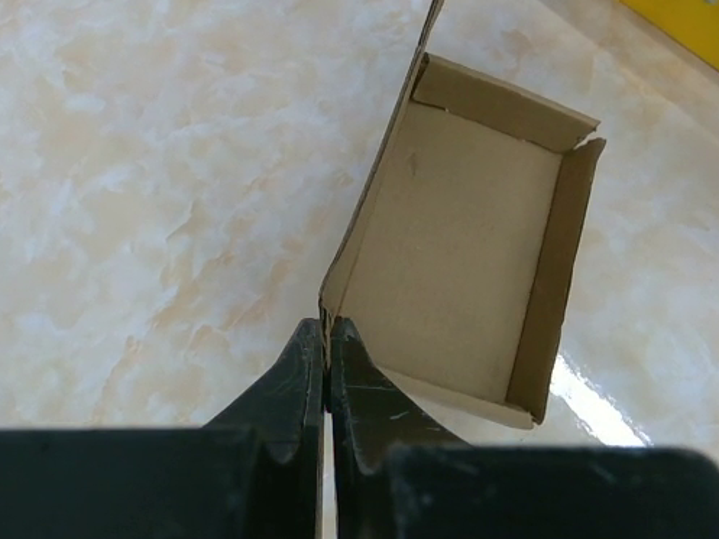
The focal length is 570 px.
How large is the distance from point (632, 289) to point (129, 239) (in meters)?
0.256

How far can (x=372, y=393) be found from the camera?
9.4cm

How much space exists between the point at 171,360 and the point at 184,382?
13 mm

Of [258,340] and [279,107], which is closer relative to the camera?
[258,340]

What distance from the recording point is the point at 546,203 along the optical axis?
268 mm

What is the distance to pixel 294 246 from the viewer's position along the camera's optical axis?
0.291 metres

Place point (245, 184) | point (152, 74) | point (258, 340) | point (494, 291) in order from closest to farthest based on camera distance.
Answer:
point (494, 291) → point (258, 340) → point (245, 184) → point (152, 74)

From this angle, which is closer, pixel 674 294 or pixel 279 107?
pixel 674 294

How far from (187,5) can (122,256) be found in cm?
17.3

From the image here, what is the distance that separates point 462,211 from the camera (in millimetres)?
260

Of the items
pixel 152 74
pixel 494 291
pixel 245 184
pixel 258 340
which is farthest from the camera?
pixel 152 74

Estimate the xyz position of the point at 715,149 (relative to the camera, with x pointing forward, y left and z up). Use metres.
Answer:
(0.306, -0.187, 0.063)

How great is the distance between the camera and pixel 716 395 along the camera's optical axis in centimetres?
26.3

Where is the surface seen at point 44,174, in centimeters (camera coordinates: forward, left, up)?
(30.9, 17.9, 5.4)

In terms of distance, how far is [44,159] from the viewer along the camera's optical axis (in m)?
0.312

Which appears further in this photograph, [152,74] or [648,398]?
[152,74]

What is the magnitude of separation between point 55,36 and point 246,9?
12.3 centimetres

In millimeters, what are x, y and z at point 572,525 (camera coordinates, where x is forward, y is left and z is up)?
(31, -12, -14)

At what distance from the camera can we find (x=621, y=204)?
296 mm

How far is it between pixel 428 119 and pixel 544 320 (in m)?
0.105

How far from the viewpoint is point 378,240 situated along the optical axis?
0.251 meters

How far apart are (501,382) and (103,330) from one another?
19.2 cm

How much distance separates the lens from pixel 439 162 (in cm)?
26.5
